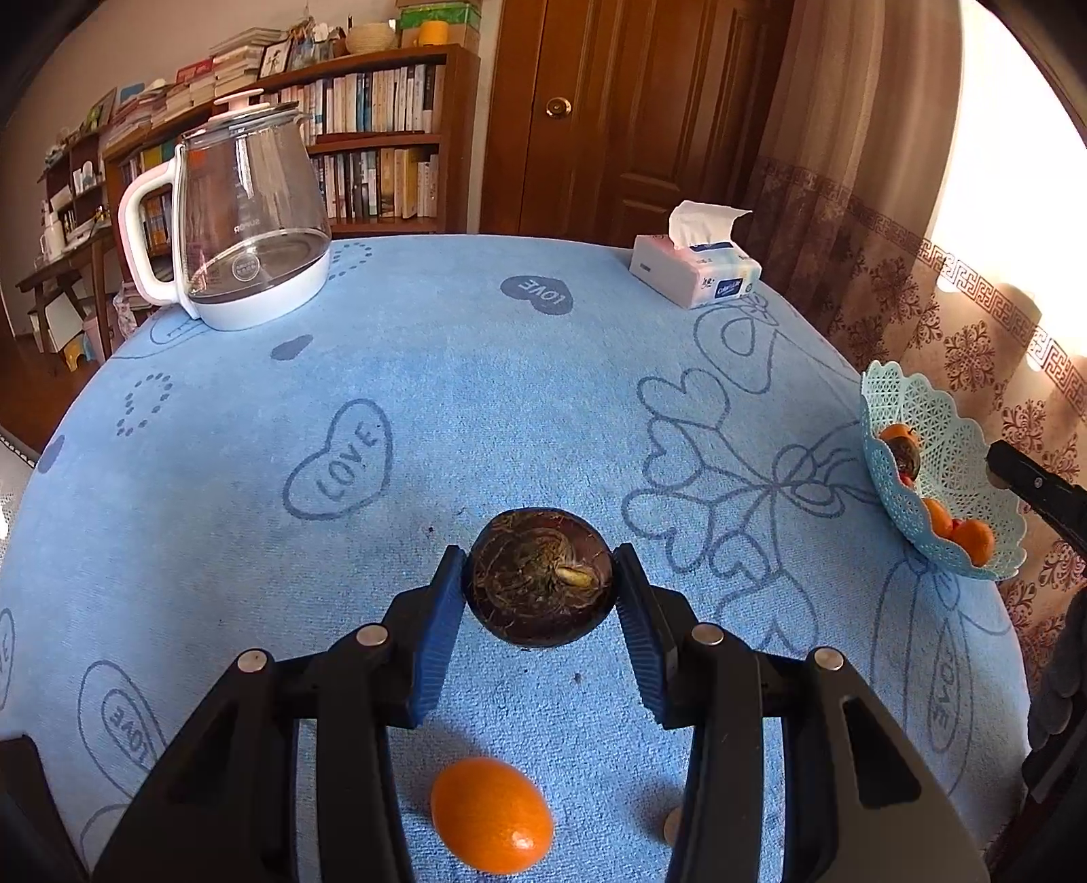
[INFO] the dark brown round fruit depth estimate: 10.3 cm
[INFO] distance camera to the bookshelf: 89.0 cm
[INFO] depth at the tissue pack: 35.3 cm
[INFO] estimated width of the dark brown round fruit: 4.1 cm
